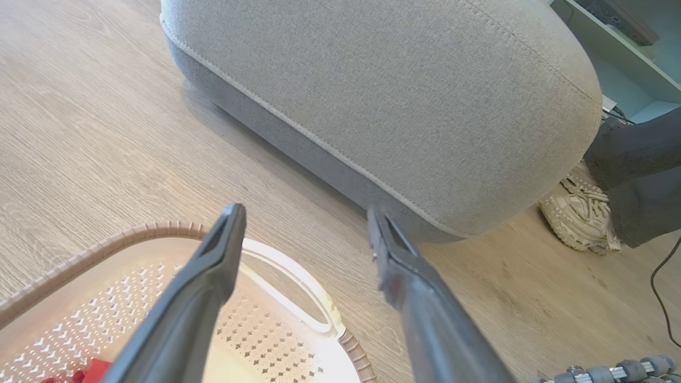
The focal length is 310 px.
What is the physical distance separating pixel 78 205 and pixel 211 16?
27.8 centimetres

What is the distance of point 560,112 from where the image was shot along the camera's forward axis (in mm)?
326

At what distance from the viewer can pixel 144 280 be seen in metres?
0.236

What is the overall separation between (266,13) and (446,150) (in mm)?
263

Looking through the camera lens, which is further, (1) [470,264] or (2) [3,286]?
(1) [470,264]

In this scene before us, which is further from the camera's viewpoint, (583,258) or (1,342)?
(583,258)

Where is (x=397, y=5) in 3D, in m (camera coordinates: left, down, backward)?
(-0.057, -0.189, -0.306)

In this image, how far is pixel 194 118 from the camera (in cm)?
49.4

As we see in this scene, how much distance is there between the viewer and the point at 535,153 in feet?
1.146

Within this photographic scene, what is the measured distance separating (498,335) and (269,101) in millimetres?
523

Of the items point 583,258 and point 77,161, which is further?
point 583,258

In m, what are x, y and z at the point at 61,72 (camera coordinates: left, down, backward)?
(0.425, -0.180, -0.417)

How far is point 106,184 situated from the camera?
0.364 meters

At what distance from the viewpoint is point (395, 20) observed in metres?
0.312

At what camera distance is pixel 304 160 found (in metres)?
0.473

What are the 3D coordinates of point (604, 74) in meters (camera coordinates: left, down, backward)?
(-1.229, -0.548, -1.454)

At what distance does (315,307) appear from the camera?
0.776ft

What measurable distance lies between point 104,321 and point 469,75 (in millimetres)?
397

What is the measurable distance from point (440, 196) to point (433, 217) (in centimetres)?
3.8

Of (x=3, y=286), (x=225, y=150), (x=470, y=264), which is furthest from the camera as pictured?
(x=470, y=264)

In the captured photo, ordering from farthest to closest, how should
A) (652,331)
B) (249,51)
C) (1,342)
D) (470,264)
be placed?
(652,331) > (470,264) > (249,51) > (1,342)

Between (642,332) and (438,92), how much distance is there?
890 mm

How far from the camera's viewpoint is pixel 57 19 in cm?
46.8
